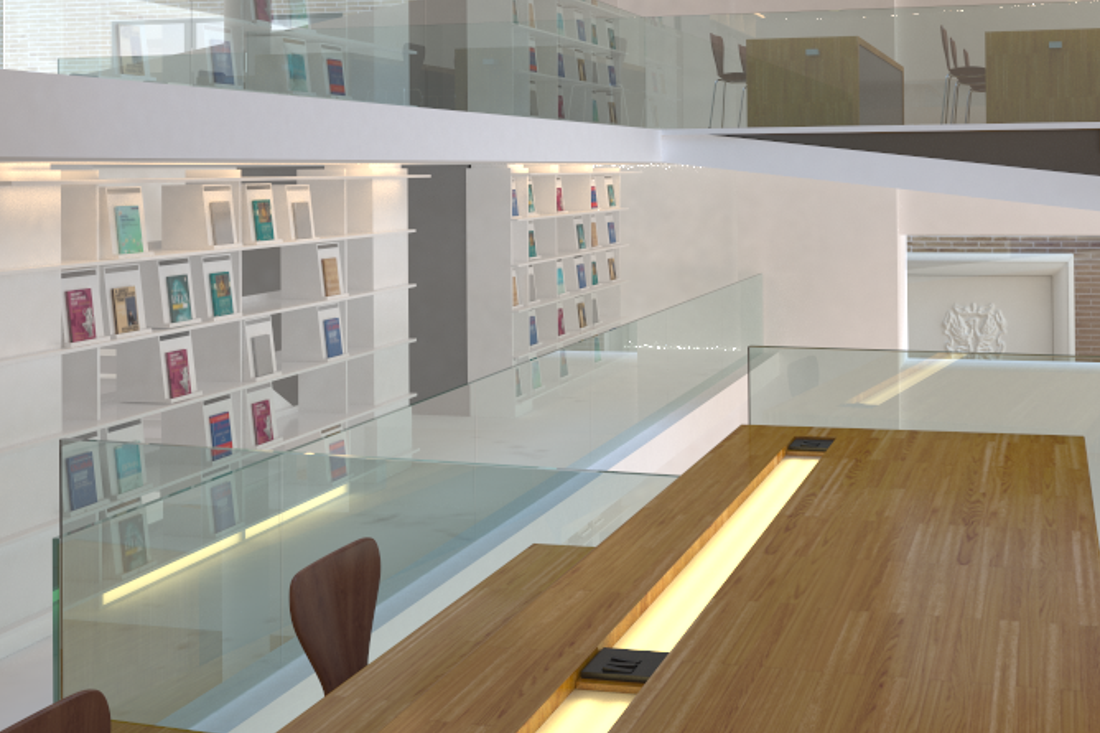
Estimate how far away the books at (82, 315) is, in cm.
583.1
